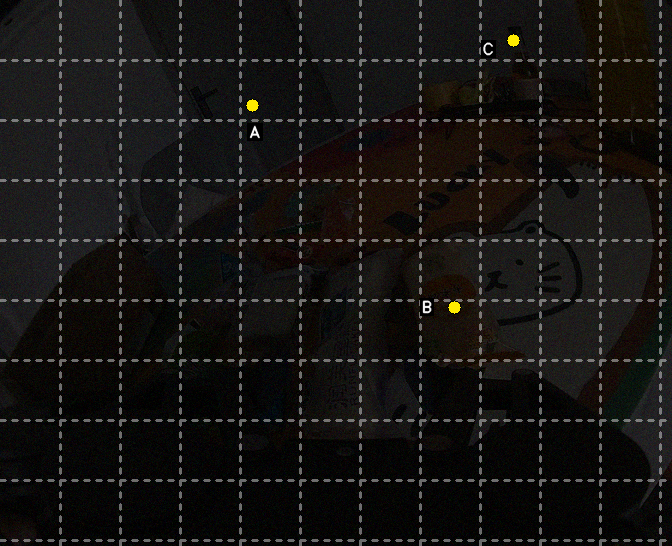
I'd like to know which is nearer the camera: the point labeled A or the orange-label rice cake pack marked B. The orange-label rice cake pack marked B
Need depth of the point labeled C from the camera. Around 358 mm
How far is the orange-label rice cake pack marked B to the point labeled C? Around 513 mm
